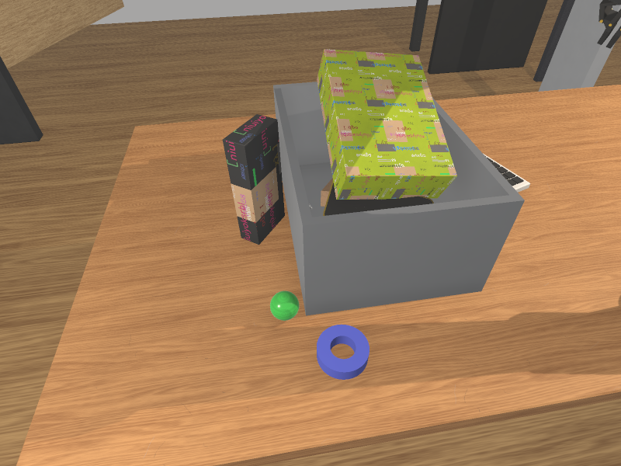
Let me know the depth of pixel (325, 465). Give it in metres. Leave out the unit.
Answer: 1.044
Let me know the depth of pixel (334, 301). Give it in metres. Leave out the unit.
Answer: 0.523
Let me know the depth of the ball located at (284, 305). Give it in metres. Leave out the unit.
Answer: 0.504
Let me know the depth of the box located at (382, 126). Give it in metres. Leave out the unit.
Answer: 0.531
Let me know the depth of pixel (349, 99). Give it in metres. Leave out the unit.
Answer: 0.542
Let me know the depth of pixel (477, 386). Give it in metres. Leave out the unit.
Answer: 0.459
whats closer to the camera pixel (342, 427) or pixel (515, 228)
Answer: pixel (342, 427)
